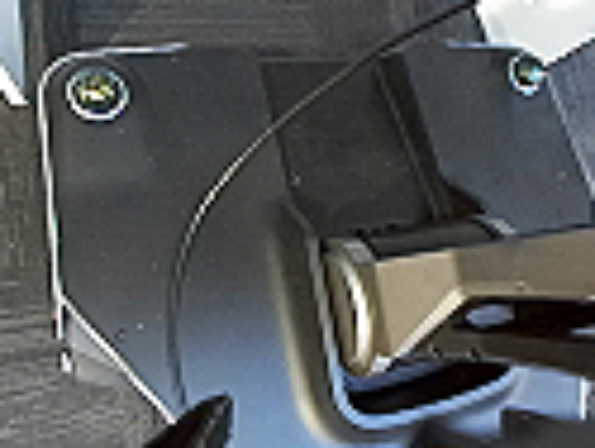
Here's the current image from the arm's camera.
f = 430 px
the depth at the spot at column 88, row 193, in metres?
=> The camera is 0.387 m from the spot at column 88, row 193.
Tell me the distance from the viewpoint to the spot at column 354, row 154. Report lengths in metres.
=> I'd estimate 0.519 m.
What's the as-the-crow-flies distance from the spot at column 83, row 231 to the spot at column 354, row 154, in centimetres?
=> That's roughly 31.0 cm.
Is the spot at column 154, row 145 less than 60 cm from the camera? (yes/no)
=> Yes
